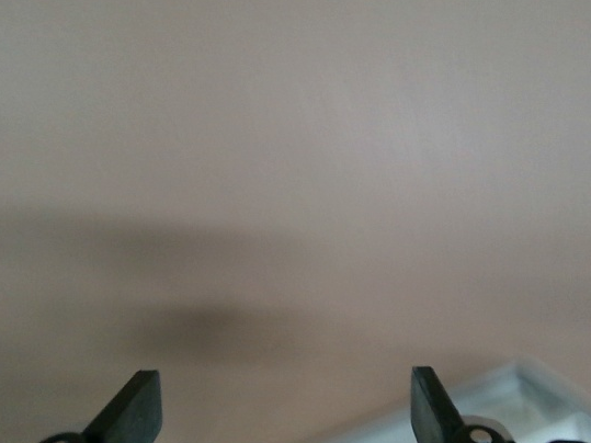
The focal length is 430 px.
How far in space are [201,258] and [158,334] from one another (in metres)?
0.064

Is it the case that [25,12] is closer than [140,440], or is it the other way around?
[140,440]

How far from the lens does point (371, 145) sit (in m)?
0.302

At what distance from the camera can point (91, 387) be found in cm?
31.4

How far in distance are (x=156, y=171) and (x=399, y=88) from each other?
0.591 feet

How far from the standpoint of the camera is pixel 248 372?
1.042 ft

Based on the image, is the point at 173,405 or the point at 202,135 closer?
the point at 202,135

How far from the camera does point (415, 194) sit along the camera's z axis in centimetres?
30.8

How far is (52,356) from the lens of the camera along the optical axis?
30.9 centimetres

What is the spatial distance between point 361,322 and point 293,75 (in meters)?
0.186

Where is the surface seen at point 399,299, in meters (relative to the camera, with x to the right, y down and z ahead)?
(0.079, 0.059, 0.317)

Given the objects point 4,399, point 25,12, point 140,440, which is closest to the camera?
point 140,440

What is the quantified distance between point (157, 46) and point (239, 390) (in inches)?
9.87

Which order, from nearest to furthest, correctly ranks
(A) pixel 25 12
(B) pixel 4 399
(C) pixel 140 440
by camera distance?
(C) pixel 140 440 < (A) pixel 25 12 < (B) pixel 4 399

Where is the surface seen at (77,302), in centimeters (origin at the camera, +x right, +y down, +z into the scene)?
(-15.3, 5.7, 30.5)

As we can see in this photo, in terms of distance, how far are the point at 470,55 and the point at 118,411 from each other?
0.994 feet

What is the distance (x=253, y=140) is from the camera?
0.976 feet

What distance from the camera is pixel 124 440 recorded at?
12.5cm

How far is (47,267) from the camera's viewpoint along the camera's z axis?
0.987 feet

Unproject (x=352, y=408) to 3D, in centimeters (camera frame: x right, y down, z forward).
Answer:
(4.4, 14.4, 32.6)

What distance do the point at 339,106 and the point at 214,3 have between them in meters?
0.108

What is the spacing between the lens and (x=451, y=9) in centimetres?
29.3
